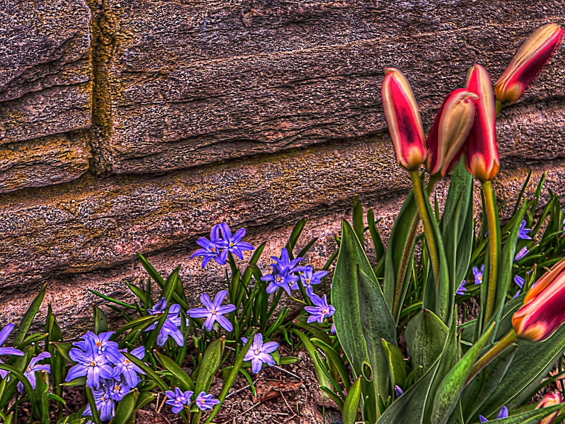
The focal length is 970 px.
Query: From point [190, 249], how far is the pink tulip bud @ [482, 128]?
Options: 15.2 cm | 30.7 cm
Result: 30.7 cm
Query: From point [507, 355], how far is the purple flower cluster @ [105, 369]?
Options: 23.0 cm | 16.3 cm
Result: 23.0 cm
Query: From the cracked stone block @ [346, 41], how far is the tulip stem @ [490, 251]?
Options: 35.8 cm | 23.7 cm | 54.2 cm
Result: 23.7 cm
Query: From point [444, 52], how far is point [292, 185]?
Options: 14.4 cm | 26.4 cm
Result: 14.4 cm
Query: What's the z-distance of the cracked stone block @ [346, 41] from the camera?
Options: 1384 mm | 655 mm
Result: 655 mm
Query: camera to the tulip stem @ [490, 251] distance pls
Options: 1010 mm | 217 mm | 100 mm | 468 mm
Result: 468 mm
